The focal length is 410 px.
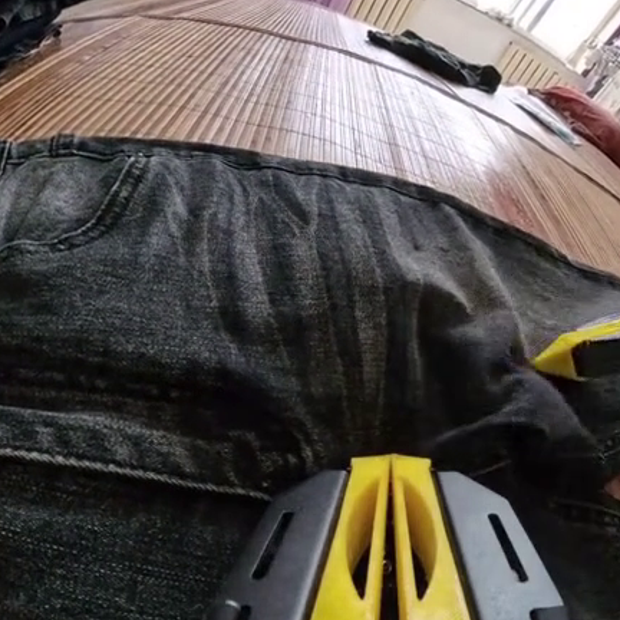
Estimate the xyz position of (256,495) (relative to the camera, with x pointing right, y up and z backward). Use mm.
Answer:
(-25, -76, -159)

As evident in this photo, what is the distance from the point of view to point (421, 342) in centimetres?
23.9

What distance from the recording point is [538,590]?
0.057m

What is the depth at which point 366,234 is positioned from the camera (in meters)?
0.285

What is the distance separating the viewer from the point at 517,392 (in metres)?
0.206

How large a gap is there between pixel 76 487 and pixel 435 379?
0.191 meters

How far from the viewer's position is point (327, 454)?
0.597 ft

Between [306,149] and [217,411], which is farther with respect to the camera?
[306,149]

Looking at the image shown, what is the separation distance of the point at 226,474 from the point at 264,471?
18mm

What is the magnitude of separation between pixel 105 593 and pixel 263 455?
0.088 m

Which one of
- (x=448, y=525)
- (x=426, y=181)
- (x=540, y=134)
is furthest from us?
(x=540, y=134)

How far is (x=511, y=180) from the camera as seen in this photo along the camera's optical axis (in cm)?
56.4

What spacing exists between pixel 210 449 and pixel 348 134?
39.2 cm

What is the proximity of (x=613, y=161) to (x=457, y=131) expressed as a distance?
1.058 m

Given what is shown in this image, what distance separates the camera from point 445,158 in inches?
19.97

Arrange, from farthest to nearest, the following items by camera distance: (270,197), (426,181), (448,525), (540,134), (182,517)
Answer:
(540,134), (426,181), (270,197), (182,517), (448,525)

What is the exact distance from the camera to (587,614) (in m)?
0.136

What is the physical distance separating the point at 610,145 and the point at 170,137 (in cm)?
153.3

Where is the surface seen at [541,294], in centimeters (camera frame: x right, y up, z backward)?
(20.5, 2.6, -33.7)

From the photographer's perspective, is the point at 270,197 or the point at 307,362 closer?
the point at 307,362

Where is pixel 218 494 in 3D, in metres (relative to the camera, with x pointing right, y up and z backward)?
(-0.040, -0.073, -0.155)

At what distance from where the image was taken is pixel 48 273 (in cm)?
18.7

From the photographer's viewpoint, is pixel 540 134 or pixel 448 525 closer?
pixel 448 525
